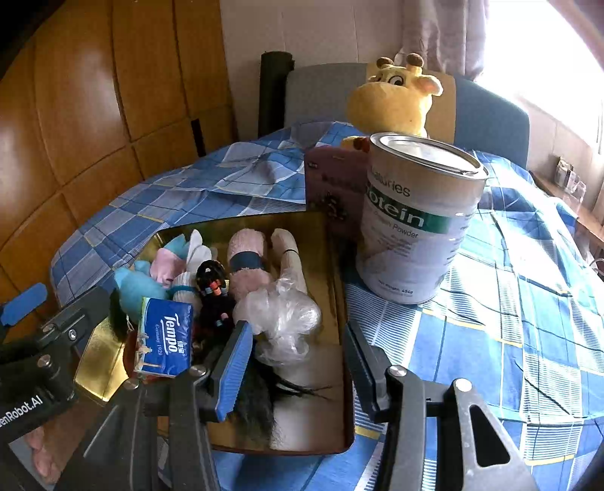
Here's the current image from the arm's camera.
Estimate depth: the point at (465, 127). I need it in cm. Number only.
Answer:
60.0
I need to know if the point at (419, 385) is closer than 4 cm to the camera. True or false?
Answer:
False.
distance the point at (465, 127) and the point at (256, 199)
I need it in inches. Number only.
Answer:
33.3
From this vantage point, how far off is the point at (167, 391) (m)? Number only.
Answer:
0.067
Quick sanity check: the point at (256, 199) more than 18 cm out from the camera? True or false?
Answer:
True.
